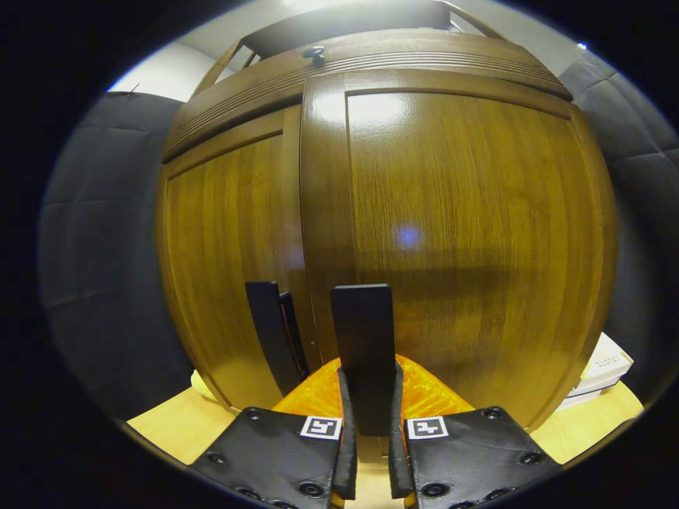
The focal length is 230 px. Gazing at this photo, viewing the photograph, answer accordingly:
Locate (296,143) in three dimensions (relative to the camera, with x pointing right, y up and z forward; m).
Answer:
(-0.043, 0.114, 0.184)

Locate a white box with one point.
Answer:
(601, 367)

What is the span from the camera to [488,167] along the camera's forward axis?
0.126 metres

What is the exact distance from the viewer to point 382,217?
15.5cm

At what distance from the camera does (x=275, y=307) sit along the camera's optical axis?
0.172m

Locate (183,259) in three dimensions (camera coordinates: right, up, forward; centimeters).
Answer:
(-20.9, -0.5, 25.0)

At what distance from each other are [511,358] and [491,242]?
0.126 m

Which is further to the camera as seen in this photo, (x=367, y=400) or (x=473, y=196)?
(x=473, y=196)

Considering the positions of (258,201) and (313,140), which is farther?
(258,201)

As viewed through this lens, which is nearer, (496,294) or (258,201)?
(496,294)

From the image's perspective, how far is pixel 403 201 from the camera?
0.489 ft

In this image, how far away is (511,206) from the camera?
12.6cm

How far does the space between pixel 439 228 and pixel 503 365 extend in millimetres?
158

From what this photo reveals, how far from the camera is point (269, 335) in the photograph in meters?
0.179

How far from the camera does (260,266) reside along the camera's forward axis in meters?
0.214

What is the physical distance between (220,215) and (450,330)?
0.255m

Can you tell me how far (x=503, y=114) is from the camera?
11.1 cm

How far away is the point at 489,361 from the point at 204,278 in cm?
32.1
